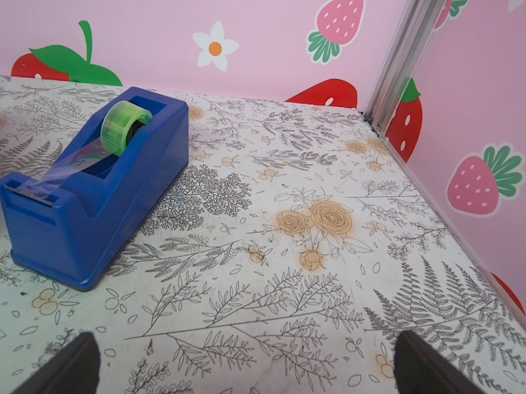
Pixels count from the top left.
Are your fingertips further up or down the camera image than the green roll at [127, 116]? down
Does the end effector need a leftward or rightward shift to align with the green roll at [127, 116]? left
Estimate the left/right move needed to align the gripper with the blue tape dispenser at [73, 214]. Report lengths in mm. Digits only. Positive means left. 97
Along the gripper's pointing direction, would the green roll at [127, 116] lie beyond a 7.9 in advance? no
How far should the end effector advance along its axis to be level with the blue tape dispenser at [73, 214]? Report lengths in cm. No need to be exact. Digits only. 8
